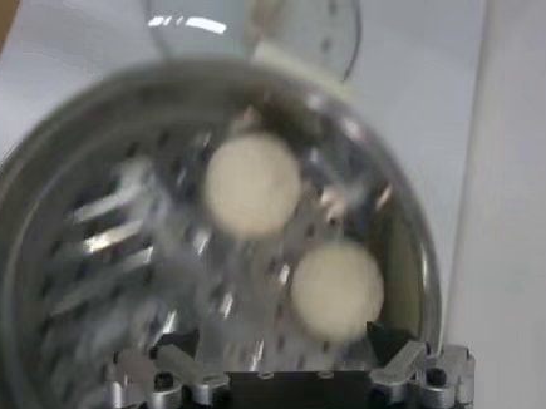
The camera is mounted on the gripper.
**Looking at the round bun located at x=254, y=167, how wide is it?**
Close to 7.3 centimeters.

